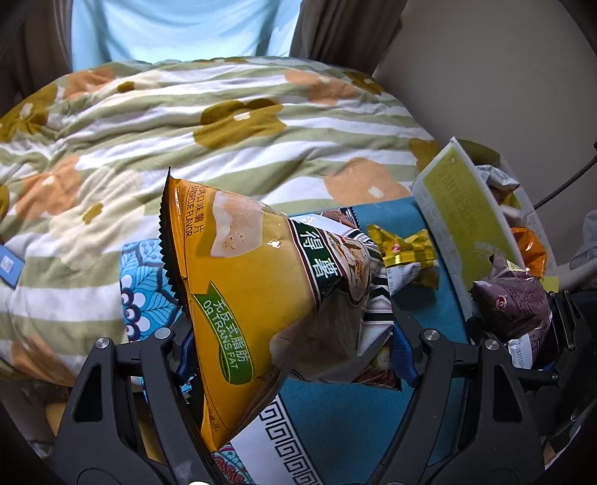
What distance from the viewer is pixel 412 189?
1.095ft

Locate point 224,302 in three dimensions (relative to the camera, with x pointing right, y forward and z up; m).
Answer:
(-0.024, 0.069, -0.024)

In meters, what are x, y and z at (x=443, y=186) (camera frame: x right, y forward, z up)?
(0.202, 0.272, 0.058)

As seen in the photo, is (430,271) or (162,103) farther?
(162,103)

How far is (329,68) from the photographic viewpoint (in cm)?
93.6

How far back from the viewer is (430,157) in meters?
0.750

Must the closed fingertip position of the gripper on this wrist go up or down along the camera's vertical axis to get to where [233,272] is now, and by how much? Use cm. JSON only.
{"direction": "up", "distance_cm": 2.0}

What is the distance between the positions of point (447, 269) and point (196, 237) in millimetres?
341

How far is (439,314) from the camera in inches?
9.89

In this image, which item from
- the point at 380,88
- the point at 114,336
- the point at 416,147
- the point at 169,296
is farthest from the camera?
the point at 380,88

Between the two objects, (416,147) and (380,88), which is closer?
(416,147)

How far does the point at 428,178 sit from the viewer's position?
298 mm

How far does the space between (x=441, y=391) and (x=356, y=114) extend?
86.6 centimetres

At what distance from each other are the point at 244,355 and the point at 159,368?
0.095 ft

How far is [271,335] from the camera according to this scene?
0.215ft

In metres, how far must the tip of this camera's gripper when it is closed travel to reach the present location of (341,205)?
0.389

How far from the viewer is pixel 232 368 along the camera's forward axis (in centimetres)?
6.0

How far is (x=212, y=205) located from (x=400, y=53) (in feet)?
4.653

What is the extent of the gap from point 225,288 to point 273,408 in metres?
0.172

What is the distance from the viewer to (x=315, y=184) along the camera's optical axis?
511 mm

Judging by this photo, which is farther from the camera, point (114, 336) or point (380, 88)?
point (380, 88)

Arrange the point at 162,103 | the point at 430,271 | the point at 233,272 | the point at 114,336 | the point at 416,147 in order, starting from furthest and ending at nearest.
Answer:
the point at 416,147, the point at 162,103, the point at 114,336, the point at 430,271, the point at 233,272

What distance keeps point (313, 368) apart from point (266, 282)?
4.1 cm

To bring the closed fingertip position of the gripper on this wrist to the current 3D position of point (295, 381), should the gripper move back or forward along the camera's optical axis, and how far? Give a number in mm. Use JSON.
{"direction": "forward", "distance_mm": 51}

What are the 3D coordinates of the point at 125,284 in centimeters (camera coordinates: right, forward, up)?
(-17.1, 17.5, -5.5)

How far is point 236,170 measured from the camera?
18.85 inches

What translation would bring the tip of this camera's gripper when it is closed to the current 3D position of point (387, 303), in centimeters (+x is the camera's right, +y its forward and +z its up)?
(4.0, -3.7, 0.1)
